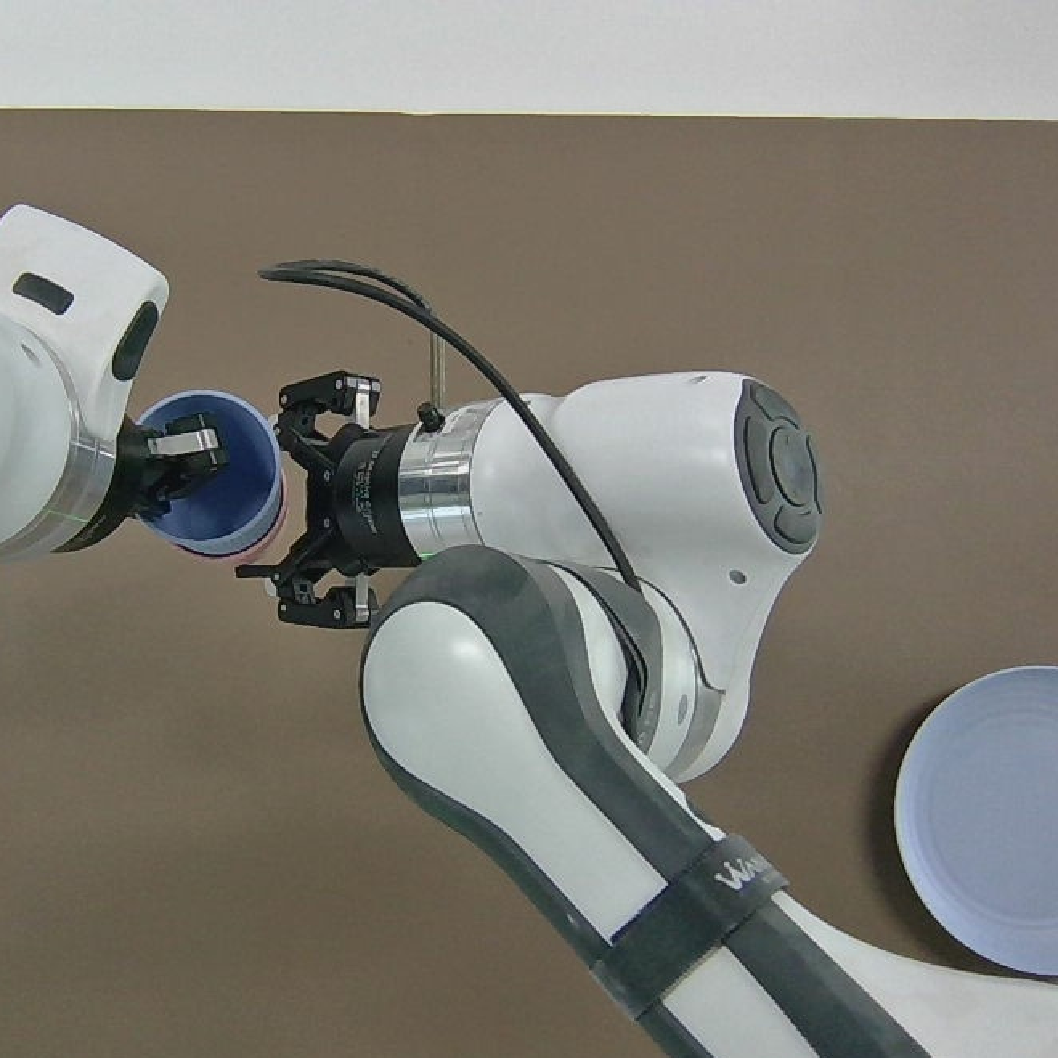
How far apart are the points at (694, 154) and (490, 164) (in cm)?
16.7
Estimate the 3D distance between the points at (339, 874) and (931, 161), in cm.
74.0
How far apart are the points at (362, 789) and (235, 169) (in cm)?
50.7
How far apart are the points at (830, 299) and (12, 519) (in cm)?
73.3
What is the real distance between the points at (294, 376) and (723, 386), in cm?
50.6
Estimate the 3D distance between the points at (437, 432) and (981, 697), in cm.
56.2
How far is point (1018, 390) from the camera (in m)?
0.879
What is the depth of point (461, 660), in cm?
37.7
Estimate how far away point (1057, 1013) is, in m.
0.336
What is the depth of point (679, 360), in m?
0.879
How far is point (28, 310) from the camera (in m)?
0.392
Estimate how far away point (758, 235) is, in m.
0.891
